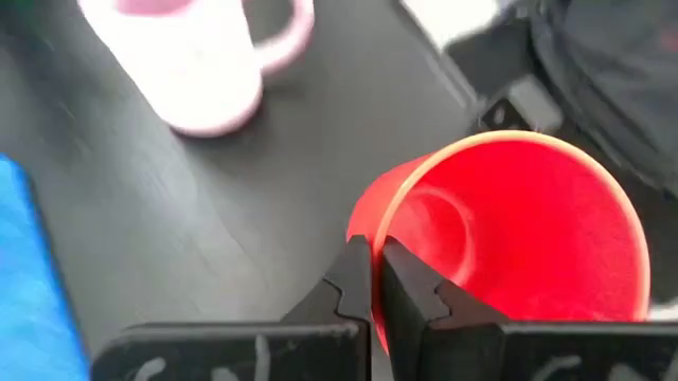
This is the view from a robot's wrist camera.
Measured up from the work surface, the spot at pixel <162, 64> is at 8.1 cm.
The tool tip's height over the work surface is 14.5 cm.
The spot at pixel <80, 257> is 0.0 cm above the work surface.
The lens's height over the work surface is 25.3 cm.
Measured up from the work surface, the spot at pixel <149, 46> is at 9.4 cm.
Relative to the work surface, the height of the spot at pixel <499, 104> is 3.3 cm.
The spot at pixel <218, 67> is 6.9 cm above the work surface.
